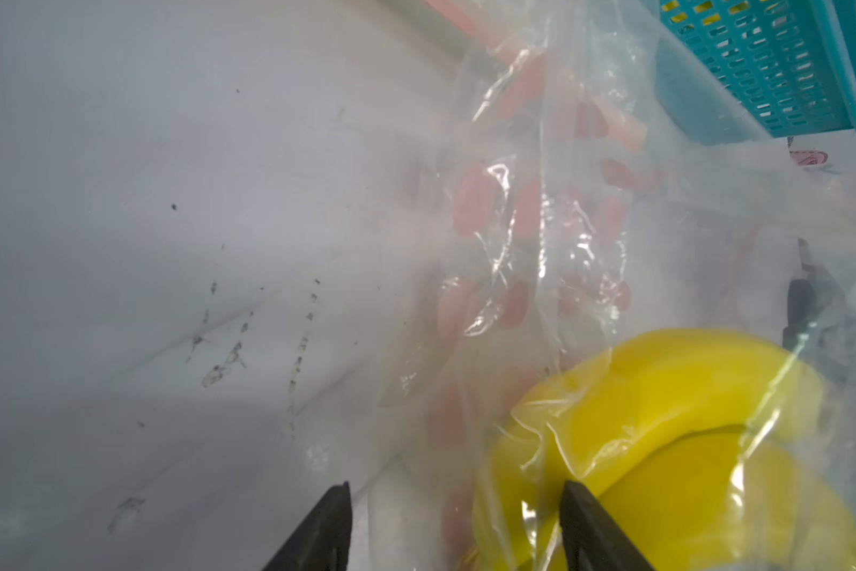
does the teal basket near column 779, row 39 fall within 6 inches of gripper tips
Reply YES or NO.
Answer: NO.
